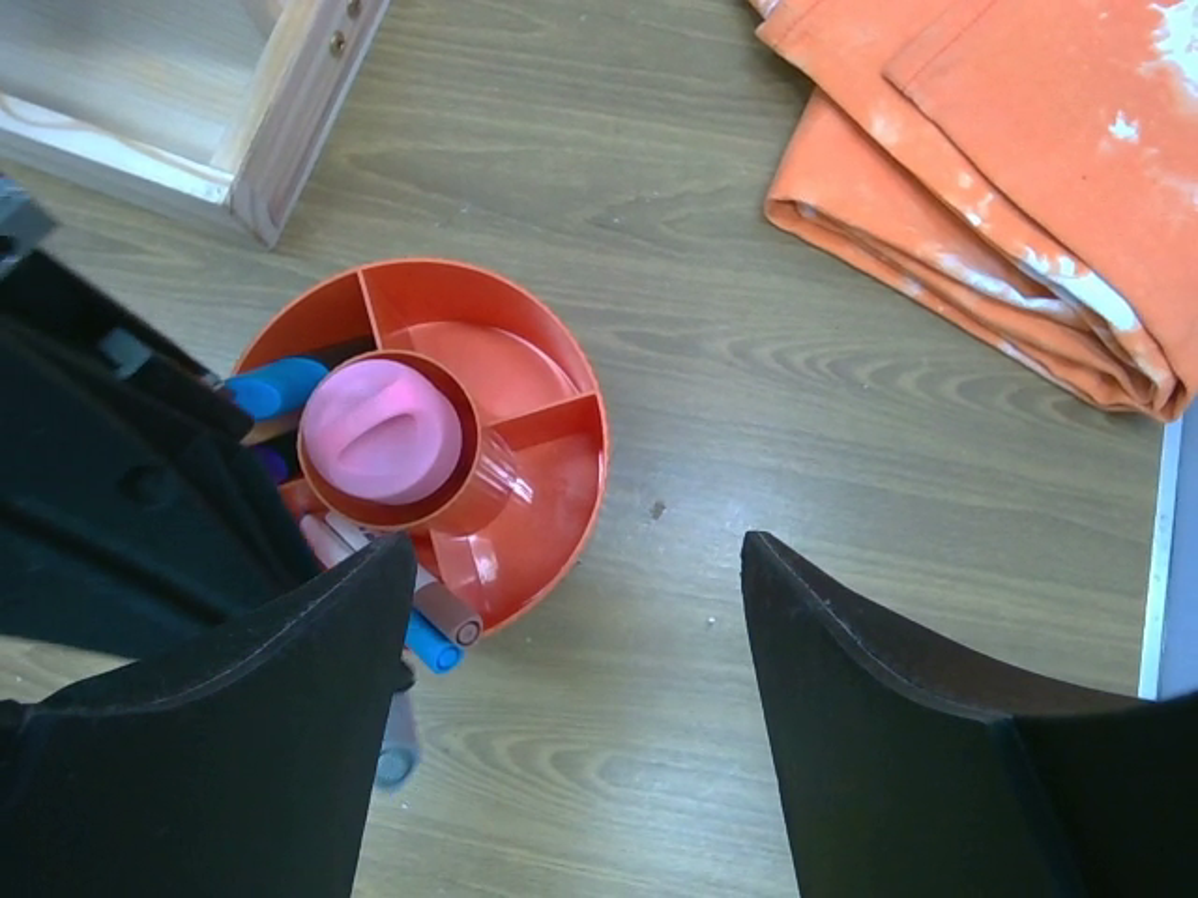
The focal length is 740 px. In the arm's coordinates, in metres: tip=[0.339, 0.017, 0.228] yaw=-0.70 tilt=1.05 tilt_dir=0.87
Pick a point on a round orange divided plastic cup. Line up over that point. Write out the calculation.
Round orange divided plastic cup: at (506, 528)
Where the gripper would land: (594, 571)
Gap right in the image ≈ -0.039 m
Gap up in the image ≈ 0.018 m
Image right, in the arm's axes = (cos(yaw), sin(yaw)) = (cos(-0.70), sin(-0.70)) = (0.765, -0.644)
Image up, in the arm's axes = (-sin(yaw), cos(yaw)) = (0.644, 0.765)
Move = gap right × image right + gap up × image up = -0.039 × (0.765, -0.644) + 0.018 × (0.644, 0.765) = (-0.018, 0.039) m
Target = tip + move = (0.339, 0.017) + (-0.018, 0.039) = (0.321, 0.056) m
Distance to move = √((-0.018)² + 0.039²) = 0.043 m
Lined up already (within 0.02 m)? 0.043 ≥ 0.02, so no
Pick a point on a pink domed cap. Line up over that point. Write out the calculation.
Pink domed cap: at (380, 431)
Where the gripper would land: (594, 571)
Gap right in the image ≈ -0.058 m
Gap up in the image ≈ 0.036 m
Image right, in the arm's axes = (cos(yaw), sin(yaw)) = (cos(-0.70), sin(-0.70)) = (0.765, -0.644)
Image up, in the arm's axes = (-sin(yaw), cos(yaw)) = (0.644, 0.765)
Move = gap right × image right + gap up × image up = -0.058 × (0.765, -0.644) + 0.036 × (0.644, 0.765) = (-0.021, 0.065) m
Target = tip + move = (0.339, 0.017) + (-0.021, 0.065) = (0.318, 0.082) m
Distance to move = √((-0.021)² + 0.065²) = 0.068 m
Lined up already (within 0.02 m)? 0.068 ≥ 0.02, so no
